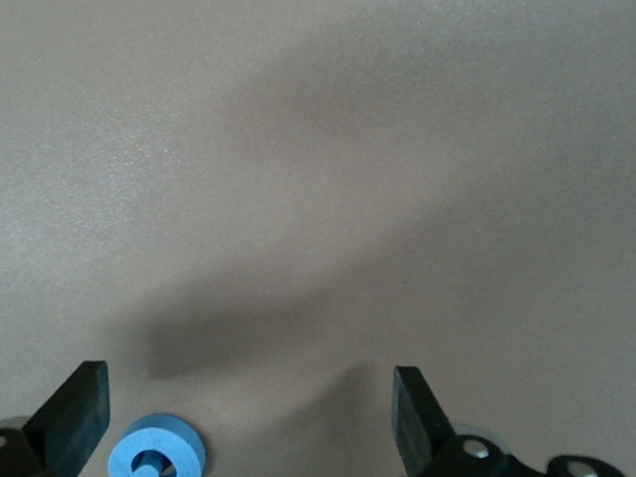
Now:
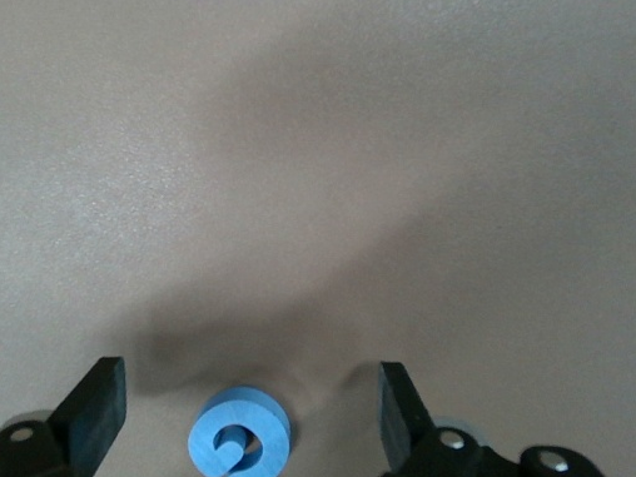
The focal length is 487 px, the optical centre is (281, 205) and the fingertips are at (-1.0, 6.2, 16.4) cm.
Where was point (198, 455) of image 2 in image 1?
[116, 476]
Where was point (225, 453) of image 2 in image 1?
[142, 476]
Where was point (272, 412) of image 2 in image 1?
[186, 440]
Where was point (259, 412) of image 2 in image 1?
[174, 440]
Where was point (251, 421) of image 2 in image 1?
[166, 448]
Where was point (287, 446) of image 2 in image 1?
[200, 471]
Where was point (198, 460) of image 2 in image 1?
out of view
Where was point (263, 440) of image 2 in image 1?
[177, 465]
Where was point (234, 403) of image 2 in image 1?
[151, 430]
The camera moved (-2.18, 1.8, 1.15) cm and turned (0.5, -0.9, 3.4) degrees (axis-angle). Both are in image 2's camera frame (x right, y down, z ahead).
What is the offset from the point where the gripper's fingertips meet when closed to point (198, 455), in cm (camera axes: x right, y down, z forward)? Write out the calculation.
Match in image 1: (116, 476)
Lens distortion: small
Without the rotation = (116, 476) rotated by (-0.5, 0.9, -3.4) degrees = (140, 489)
Parallax in x = 140 - 198 = -58 px
Pixels from centre = 140 - 281 = -141 px
Depth = (focal length * move right - pixels from centre * move ahead) / parallax = (487 * (-2.18) - (-141) * 1.15) / (-58) = (-1061.66 - (-162.15)) / (-58) = -899.51 / (-58) = 15.5 cm
Right of the camera = (x - centre x) * depth / focal length = (198 - 281) * 15.5 / 487 = -2.6 cm
Down from the camera = (y - centre y) * depth / focal length = (455 - 205) * 15.5 / 487 = 8.0 cm
From the fingertips = (right, down, depth) - fingertips = (-2.6, 8.0, 15.5) - (-1.0, 6.2, 16.4) = (-1.6, 1.8, -0.9) cm
Between the fingers? maybe
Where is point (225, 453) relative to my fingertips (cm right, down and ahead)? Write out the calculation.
Match in image 1: (142, 476)
Lens distortion: small
Without the rotation = (142, 476) rotated by (-0.5, 0.9, -3.4) degrees = (166, 488)
Parallax in x = 166 - 225 = -59 px
Pixels from centre = 166 - 281 = -115 px
Depth = (focal length * move right - pixels from centre * move ahead) / parallax = (487 * (-2.18) - (-115) * 1.15) / (-59) = (-1061.66 - (-132.25)) / (-59) = -929.41 / (-59) = 15.8 cm
Right of the camera = (x - centre x) * depth / focal length = (225 - 281) * 15.8 / 487 = -1.8 cm
Down from the camera = (y - centre y) * depth / focal length = (453 - 205) * 15.8 / 487 = 8.0 cm
From the fingertips = (right, down, depth) - fingertips = (-1.8, 8.0, 15.8) - (-1.0, 6.2, 16.4) = (-0.8, 1.8, -0.6) cm
Between the fingers? maybe
